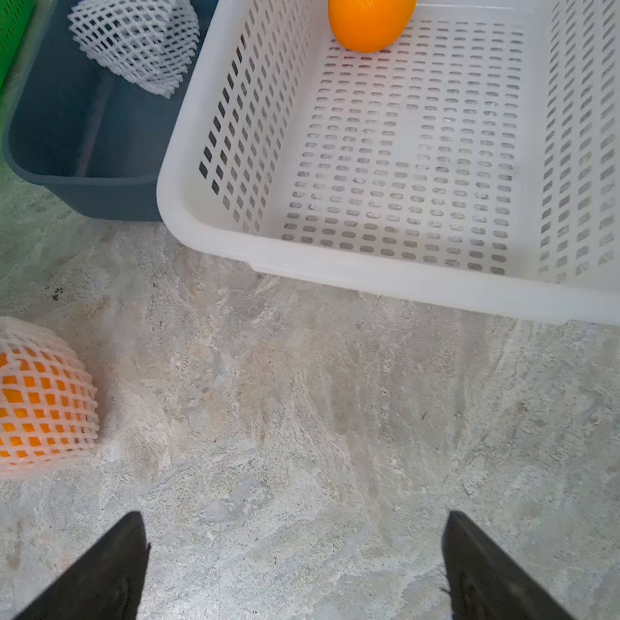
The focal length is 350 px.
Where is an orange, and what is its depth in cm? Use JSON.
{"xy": [368, 24], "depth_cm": 29.3}
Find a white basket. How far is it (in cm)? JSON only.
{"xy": [499, 166], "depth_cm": 27.8}
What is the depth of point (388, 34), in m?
0.302
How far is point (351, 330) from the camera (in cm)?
26.3
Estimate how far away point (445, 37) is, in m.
0.320
